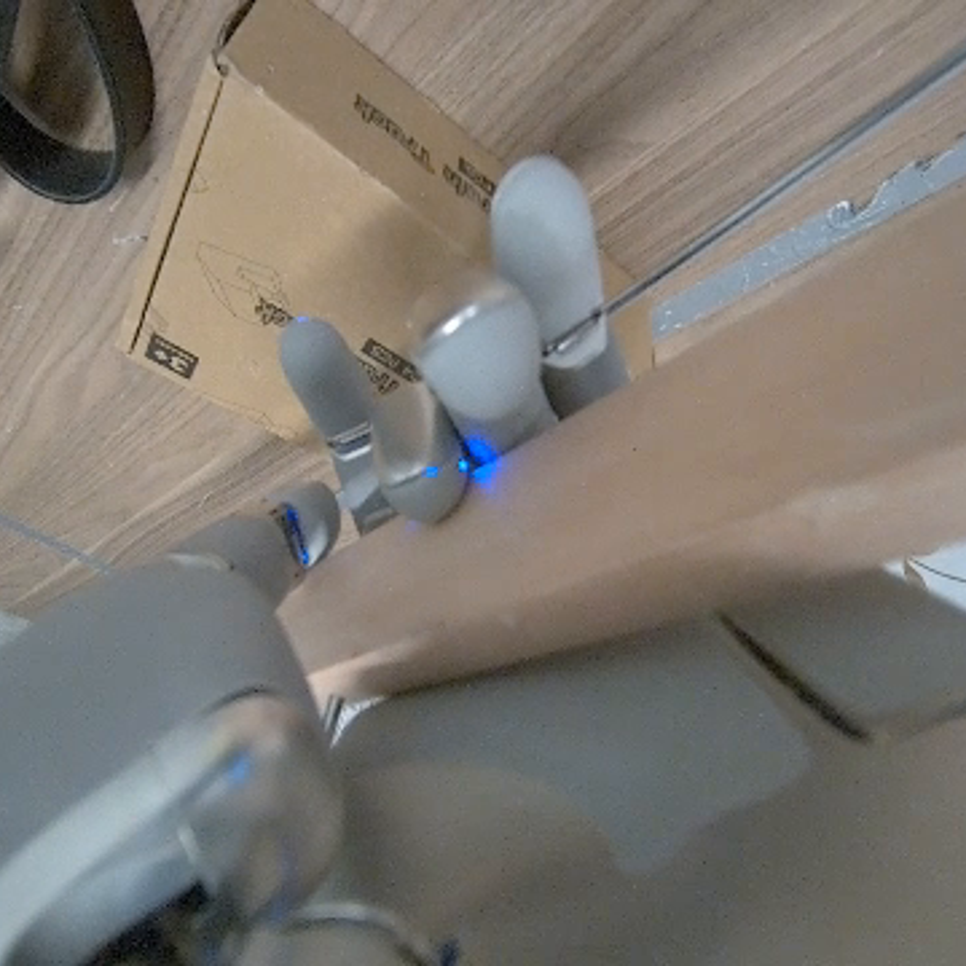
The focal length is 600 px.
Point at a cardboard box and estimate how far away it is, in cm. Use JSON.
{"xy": [326, 210], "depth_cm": 21.1}
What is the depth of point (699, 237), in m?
0.275
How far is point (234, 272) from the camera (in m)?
0.235
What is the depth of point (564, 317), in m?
0.119
